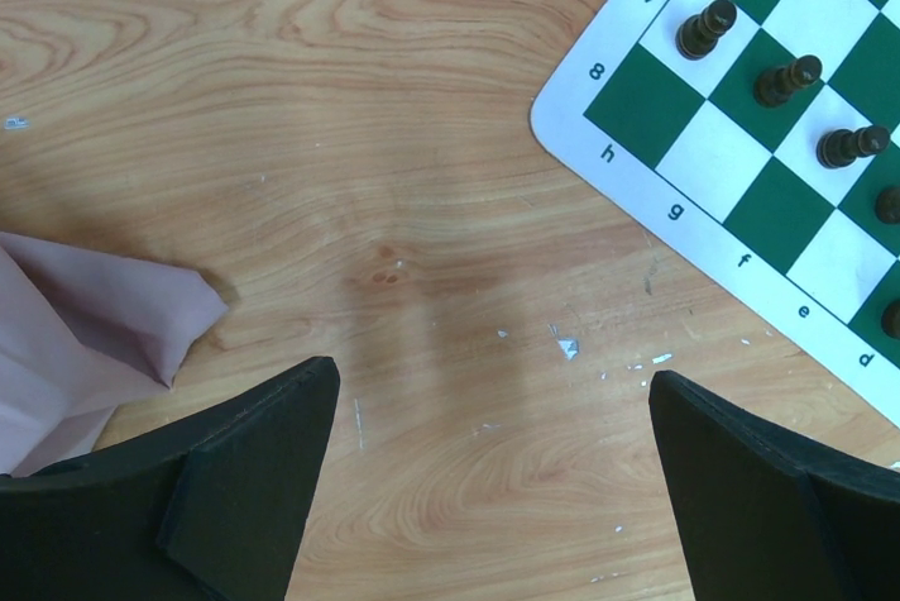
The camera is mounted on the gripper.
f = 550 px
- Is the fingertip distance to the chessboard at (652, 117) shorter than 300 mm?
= Yes.
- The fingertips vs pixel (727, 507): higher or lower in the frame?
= Higher.
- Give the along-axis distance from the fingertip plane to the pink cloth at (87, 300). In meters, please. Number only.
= 0.046
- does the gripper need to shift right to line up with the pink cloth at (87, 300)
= No.
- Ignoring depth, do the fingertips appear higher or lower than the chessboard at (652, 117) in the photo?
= Lower.
